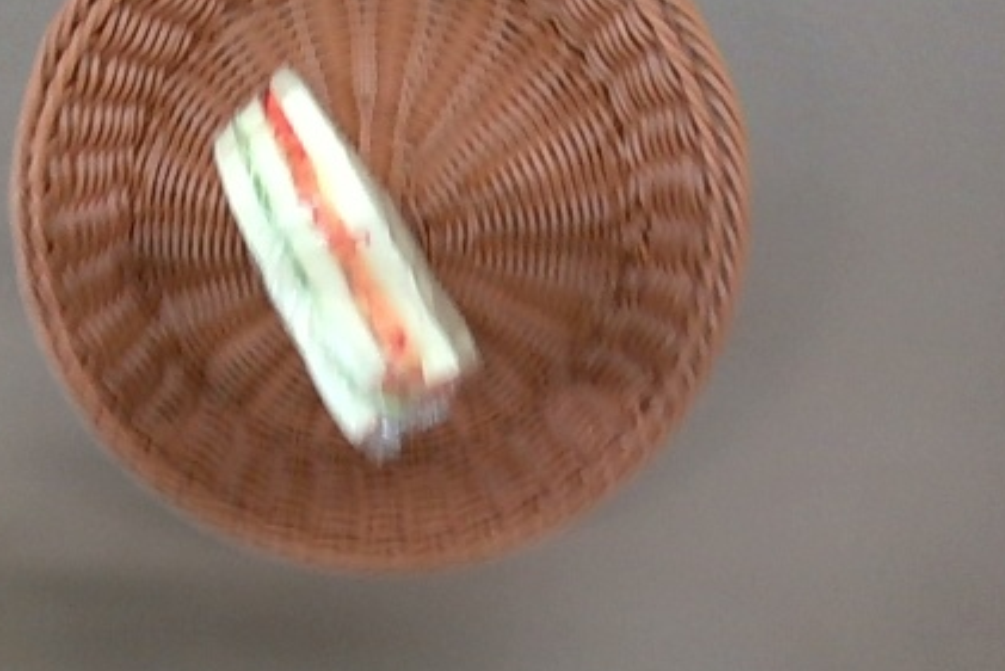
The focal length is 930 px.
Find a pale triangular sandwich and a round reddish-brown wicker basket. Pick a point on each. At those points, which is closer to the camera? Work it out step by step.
Pale triangular sandwich: pixel (342, 263), depth ≈ 33.6 cm
Round reddish-brown wicker basket: pixel (629, 373), depth ≈ 41.1 cm
Comparison: 33.6 < 41.1
Closer to the camera: pale triangular sandwich
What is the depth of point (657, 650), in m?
0.511
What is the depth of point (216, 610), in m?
0.500
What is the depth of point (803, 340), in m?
0.441
